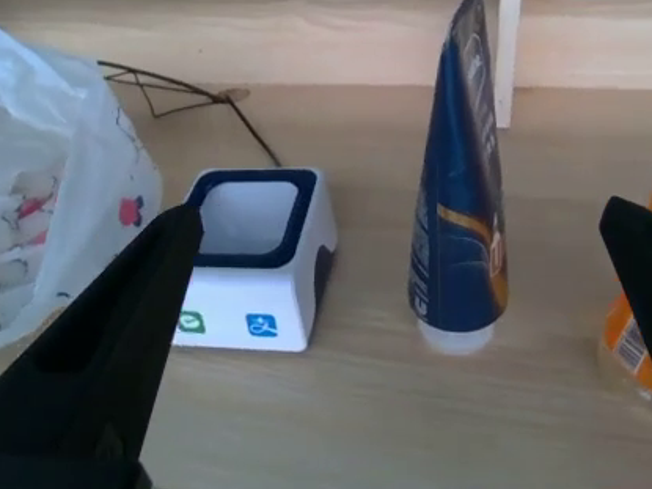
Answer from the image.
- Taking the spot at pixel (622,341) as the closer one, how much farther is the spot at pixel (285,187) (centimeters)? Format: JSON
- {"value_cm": 8.8}
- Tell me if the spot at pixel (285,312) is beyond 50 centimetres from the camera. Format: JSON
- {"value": false}
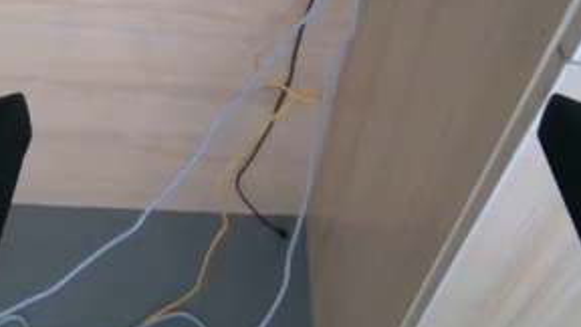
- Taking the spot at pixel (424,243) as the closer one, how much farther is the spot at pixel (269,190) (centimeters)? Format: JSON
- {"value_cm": 65.2}
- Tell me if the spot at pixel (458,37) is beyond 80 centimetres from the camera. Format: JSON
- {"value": false}
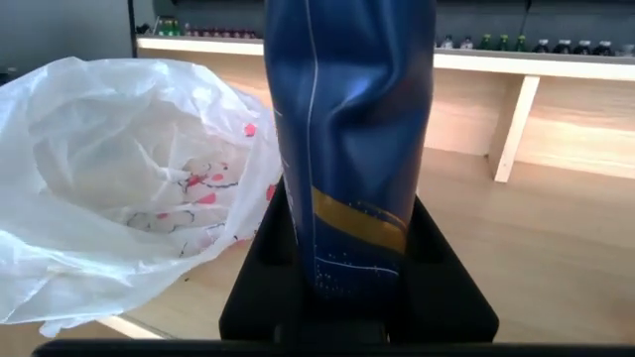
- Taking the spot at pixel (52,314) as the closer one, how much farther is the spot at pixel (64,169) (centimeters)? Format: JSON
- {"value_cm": 12.8}
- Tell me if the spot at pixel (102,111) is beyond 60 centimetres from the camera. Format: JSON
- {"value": false}
